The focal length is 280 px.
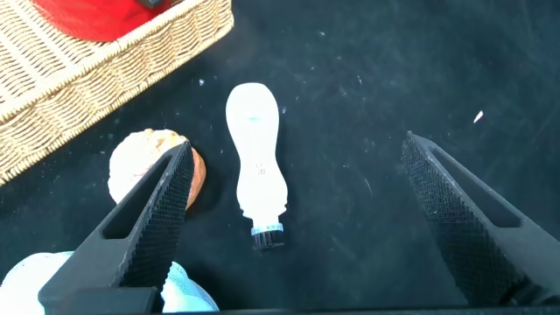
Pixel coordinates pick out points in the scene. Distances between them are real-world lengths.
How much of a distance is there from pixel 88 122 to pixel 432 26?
425 millimetres

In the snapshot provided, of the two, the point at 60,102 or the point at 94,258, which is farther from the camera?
the point at 60,102

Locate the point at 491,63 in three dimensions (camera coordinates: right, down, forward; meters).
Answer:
(0.281, -0.121, 0.363)

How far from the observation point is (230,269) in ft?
0.78

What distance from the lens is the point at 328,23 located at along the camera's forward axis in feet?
1.15

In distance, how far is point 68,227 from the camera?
0.23 m

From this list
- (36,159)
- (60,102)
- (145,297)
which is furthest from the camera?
(36,159)

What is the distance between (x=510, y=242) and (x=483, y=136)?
1.024 feet

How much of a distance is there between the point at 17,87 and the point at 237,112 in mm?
216

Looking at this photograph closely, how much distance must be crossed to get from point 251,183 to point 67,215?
0.16 meters

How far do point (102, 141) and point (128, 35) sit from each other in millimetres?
100

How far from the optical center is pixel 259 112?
255mm

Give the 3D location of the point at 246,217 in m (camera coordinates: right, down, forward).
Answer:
(-0.025, 0.055, 0.254)

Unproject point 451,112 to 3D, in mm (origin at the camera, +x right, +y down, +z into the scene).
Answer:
(206, -51, 326)

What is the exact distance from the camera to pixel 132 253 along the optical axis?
0.07 m

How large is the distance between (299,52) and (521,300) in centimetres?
30.5

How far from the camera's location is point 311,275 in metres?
0.24

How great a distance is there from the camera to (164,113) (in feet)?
0.92

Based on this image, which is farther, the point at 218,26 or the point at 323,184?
the point at 218,26

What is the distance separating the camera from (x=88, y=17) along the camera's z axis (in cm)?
25.6

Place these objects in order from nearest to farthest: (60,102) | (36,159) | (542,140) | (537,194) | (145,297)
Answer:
(145,297), (60,102), (36,159), (537,194), (542,140)

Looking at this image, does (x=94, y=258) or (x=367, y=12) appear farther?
(x=367, y=12)

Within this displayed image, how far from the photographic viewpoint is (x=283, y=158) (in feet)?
0.91
